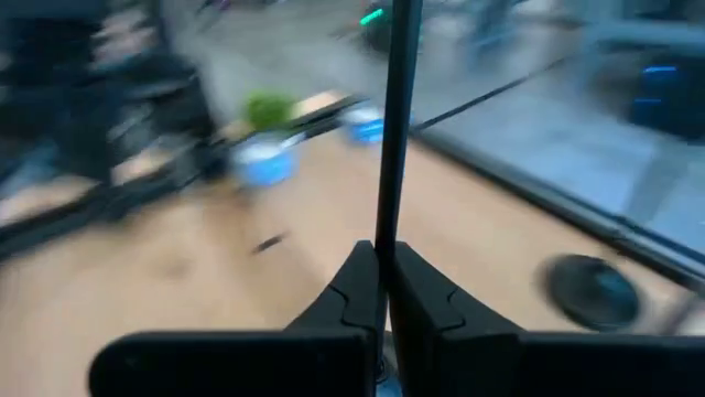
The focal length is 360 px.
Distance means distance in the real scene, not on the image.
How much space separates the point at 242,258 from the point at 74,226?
0.31m

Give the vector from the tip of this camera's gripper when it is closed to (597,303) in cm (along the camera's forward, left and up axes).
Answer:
(14.8, -16.8, -5.9)

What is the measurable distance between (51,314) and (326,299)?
56.3 cm

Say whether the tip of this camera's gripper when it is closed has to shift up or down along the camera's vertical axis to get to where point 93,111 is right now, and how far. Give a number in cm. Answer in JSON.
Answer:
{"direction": "up", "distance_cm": 7.7}

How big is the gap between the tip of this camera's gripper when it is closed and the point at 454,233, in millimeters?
245

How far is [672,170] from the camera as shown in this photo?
2.02m

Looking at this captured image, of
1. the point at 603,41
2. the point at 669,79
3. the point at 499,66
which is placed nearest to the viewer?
the point at 669,79

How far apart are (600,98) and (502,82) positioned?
2.460 ft

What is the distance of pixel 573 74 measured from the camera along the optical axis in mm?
3116

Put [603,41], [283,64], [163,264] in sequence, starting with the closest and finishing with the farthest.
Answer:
[163,264], [603,41], [283,64]

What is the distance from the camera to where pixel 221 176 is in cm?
69.0

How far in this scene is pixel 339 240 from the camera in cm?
33.7

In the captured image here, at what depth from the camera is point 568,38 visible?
128.40 inches

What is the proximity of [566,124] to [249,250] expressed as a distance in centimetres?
262.7

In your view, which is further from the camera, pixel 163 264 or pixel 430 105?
pixel 430 105

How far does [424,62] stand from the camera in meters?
3.61

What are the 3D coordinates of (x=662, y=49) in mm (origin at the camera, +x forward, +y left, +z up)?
(2255, -1978, 933)

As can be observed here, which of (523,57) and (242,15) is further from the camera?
(242,15)

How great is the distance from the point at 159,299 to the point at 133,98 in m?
0.30

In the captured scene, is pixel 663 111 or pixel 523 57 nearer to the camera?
pixel 663 111

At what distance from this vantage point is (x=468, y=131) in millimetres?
2478

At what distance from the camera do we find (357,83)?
10.530 ft

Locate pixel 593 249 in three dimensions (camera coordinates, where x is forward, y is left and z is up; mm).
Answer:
(499, -340, -75)

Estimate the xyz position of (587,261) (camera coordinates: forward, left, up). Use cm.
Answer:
(28.0, -18.7, -5.2)

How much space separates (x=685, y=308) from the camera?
1.386ft

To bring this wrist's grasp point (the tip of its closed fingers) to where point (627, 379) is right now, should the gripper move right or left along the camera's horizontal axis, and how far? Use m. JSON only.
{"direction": "right", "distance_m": 0.017}

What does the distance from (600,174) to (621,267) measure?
188.3 cm
